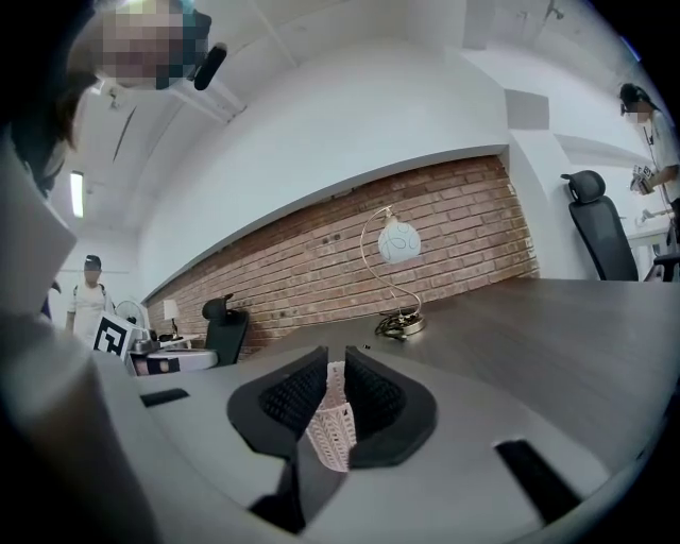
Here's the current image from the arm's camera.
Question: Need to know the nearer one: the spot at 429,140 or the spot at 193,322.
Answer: The spot at 429,140.

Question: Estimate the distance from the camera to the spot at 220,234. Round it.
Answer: 100 centimetres.

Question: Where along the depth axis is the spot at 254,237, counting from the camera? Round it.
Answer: 107 centimetres.

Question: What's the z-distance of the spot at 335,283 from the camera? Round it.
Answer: 88 centimetres.

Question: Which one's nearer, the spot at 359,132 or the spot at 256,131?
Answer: The spot at 359,132.

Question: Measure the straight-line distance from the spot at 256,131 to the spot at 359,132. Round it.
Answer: 89 centimetres.

